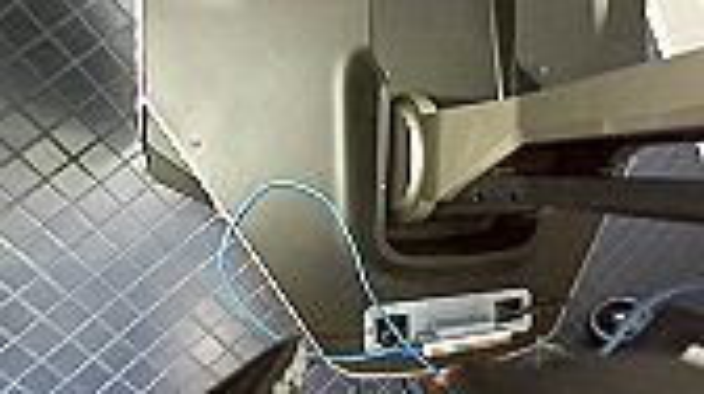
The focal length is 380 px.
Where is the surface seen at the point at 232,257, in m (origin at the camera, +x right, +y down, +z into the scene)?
(-0.200, 0.088, 0.653)

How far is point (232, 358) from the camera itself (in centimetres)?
67.8

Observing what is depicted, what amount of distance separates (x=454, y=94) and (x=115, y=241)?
0.56 metres

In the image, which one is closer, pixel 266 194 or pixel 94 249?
pixel 266 194

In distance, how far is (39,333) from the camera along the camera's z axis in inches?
22.93

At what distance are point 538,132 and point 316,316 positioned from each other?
0.893 feet

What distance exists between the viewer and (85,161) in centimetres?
57.8

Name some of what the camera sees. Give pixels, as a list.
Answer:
- looping blue cable [278,182]

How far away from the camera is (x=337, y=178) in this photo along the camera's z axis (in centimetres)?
38.8

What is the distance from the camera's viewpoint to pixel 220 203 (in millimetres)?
355

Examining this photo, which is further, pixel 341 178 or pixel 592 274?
pixel 592 274

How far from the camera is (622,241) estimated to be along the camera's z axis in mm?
911

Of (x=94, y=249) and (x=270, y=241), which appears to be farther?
(x=94, y=249)

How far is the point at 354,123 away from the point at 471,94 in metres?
0.18

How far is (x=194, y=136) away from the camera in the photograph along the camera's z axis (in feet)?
1.14

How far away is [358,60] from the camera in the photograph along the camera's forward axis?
383 mm

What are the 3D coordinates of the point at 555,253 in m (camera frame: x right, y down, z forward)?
(0.264, 0.059, 0.476)

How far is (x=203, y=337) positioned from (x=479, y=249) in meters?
0.50
